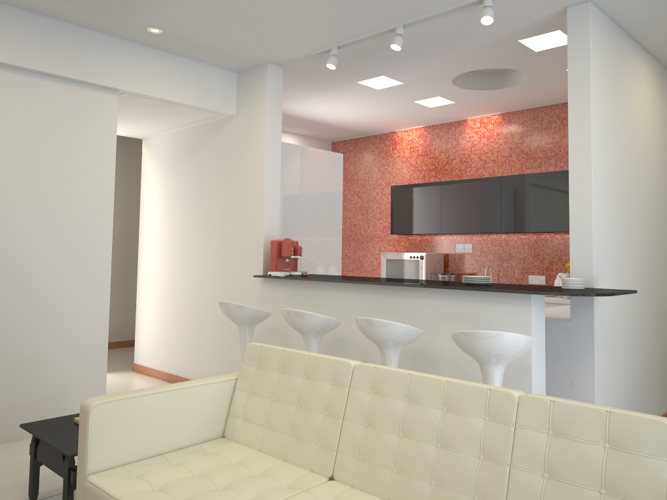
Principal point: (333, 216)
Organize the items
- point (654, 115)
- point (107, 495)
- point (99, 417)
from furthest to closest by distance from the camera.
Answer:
1. point (654, 115)
2. point (99, 417)
3. point (107, 495)

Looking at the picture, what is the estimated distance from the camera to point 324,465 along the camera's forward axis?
98.7 inches

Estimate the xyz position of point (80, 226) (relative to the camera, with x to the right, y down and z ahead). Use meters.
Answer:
(-2.03, 0.09, 4.63)

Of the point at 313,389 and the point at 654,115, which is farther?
the point at 654,115

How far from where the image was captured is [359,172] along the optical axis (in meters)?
8.68

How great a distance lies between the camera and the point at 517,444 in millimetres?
1994

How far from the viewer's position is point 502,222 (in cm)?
665

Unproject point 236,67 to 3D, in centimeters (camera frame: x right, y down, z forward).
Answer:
(-94, -143, 556)

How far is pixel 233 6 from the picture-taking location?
4.19m

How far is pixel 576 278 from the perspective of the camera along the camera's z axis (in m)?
3.73

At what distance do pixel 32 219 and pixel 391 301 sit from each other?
9.13 feet

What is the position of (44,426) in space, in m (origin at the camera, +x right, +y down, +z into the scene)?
(-1.62, 1.18, 3.23)

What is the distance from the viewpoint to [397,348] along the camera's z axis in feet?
12.2

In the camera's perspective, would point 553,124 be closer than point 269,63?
No

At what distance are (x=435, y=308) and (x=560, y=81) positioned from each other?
318 cm

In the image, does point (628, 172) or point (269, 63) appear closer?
point (628, 172)

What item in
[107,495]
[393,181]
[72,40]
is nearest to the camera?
[107,495]

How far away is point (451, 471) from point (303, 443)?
77cm

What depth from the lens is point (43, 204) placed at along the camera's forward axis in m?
4.44

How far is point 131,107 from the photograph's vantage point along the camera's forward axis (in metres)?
5.45

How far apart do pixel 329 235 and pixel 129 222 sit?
3.85m

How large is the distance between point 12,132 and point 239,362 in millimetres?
2745

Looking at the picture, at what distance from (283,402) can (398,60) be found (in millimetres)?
3509
